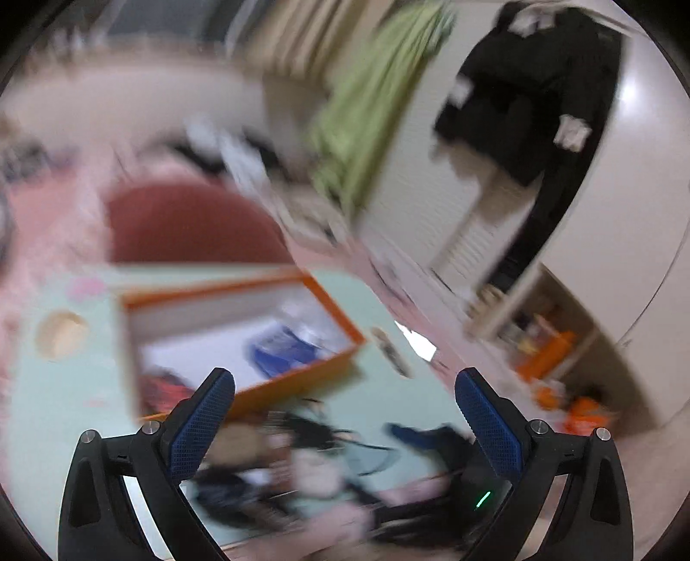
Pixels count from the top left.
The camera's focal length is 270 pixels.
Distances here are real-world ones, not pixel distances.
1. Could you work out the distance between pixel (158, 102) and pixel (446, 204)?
139.2cm.
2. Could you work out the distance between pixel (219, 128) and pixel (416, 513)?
154.7cm.
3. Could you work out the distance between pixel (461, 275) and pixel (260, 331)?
75.9cm.
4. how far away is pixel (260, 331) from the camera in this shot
31.8cm.
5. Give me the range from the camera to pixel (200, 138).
83.5cm.
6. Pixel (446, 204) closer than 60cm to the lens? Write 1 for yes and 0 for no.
0
